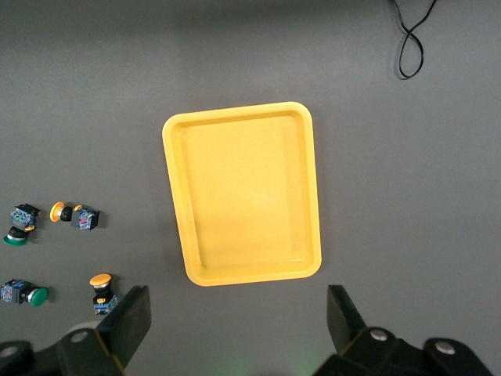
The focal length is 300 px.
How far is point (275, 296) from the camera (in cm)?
63.4
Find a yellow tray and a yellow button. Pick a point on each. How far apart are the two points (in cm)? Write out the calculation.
Yellow tray: at (240, 162), depth ~ 57.2 cm
Yellow button: at (99, 280), depth ~ 61.4 cm
Gap in the image plane ~ 37.3 cm
Depth gap = 61.4 - 57.2 = 4.2 cm
Total distance = sqrt(gap in the image plane**2 + depth gap**2) = sqrt(37.3**2 + 4.2**2) = 37.5 cm
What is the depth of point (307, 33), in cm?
52.1
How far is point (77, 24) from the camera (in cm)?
53.0
